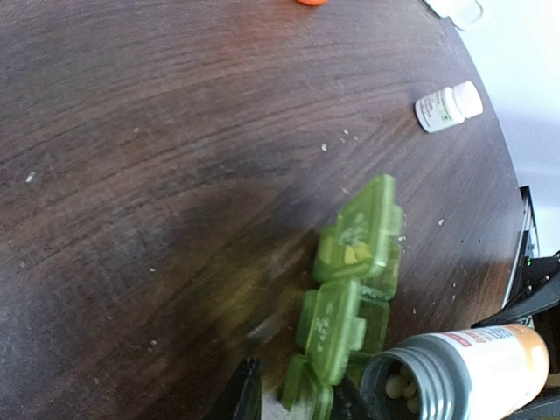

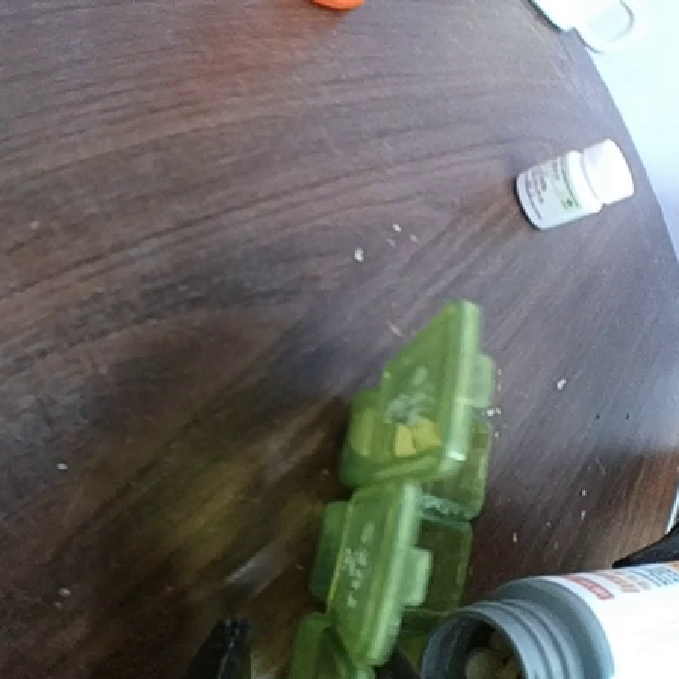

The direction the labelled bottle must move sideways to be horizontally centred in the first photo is left.
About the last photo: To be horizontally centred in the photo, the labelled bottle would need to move left.
